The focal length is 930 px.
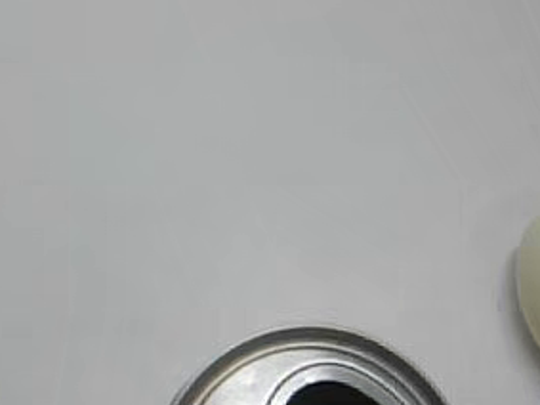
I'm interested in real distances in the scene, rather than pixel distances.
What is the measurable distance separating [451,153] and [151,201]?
9.0 cm

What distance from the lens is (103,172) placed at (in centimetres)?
28.5

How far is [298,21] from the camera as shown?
11.58 inches

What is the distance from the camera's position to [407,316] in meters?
0.262

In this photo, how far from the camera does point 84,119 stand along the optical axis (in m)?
0.291

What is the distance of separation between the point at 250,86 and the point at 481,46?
0.233ft

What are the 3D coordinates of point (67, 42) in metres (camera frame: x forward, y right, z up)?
(0.299, -0.064, 0.050)

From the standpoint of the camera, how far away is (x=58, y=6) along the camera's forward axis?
304 millimetres

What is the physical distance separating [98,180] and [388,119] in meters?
0.089

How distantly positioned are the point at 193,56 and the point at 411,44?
67mm

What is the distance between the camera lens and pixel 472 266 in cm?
26.5

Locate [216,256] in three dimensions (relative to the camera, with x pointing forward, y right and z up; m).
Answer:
(0.273, -0.016, -0.016)

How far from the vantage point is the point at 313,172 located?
0.278 meters

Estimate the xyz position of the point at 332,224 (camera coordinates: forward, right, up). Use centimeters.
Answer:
(27.2, 1.8, -0.6)

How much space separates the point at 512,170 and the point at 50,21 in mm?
151

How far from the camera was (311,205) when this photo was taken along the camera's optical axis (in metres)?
0.275

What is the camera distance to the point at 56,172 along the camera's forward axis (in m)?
0.287

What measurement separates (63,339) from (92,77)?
0.082 meters
